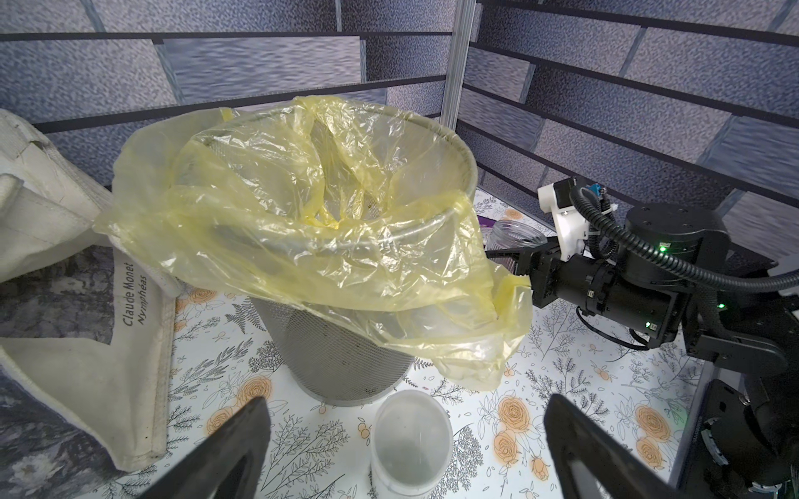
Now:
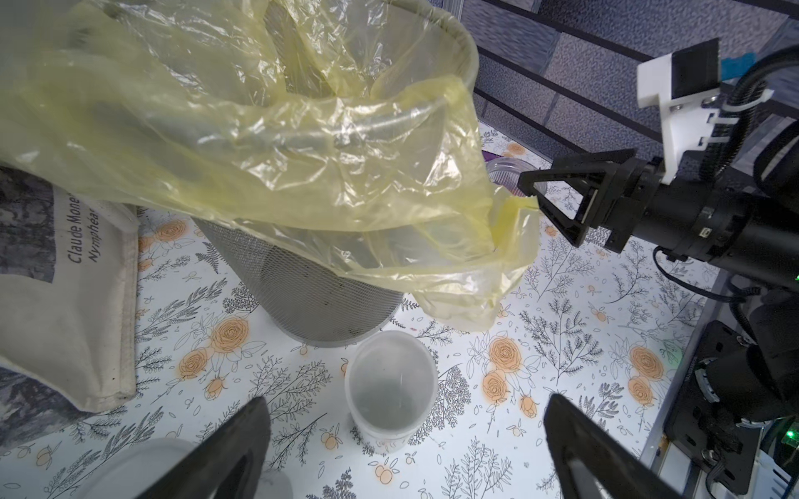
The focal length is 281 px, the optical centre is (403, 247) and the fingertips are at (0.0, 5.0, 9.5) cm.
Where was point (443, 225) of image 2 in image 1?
[455, 300]
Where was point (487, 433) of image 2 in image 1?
[500, 496]
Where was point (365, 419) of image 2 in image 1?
[388, 474]
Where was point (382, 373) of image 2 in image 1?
[402, 431]
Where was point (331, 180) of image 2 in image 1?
[379, 278]
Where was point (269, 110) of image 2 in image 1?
[340, 232]
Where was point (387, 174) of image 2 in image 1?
[415, 269]
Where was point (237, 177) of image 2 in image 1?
[316, 278]
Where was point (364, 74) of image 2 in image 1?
[384, 169]
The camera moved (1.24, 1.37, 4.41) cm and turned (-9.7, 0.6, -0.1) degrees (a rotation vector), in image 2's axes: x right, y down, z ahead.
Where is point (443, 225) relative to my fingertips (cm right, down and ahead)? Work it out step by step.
Match in image 1: (455, 300)
Lens distortion: small, but non-square pixels can throw off triangulation
Estimated depth ≈ 14.1 cm
Right of the camera = (x − centre x) × depth ÷ focal length = (443 − 403) × 14.1 ÷ 281 = 2.0 cm
Down from the camera = (y − centre y) × depth ÷ focal length = (225 − 247) × 14.1 ÷ 281 = -1.1 cm
From the fingertips = (right, down, depth) − fingertips = (2.0, -1.1, 14.1) − (0.0, 5.0, 9.5) = (2.0, -6.1, 4.6) cm
Between the fingers? no
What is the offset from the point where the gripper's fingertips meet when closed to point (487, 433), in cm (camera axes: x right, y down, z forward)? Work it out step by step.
Match in image 1: (500, 496)
Lens distortion: small, but non-square pixels can throw off triangulation
Estimated depth ≈ 29.0 cm
Right of the camera ≈ 8.6 cm
Down from the camera ≈ 18.0 cm
From the fingertips = (right, down, depth) − fingertips = (8.6, 18.0, 29.0) − (0.0, 5.0, 9.5) = (8.6, 13.0, 19.5) cm
Between the fingers? no
